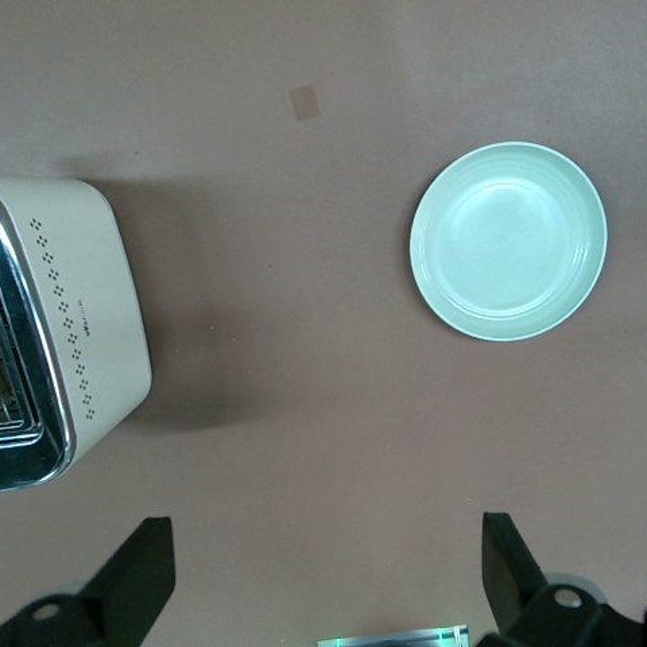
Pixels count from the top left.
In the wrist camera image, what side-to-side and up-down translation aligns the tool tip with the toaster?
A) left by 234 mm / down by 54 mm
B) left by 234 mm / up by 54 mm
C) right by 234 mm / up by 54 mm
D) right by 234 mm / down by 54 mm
B
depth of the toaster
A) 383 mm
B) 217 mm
A
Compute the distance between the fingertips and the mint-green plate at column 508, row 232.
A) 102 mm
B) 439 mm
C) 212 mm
B
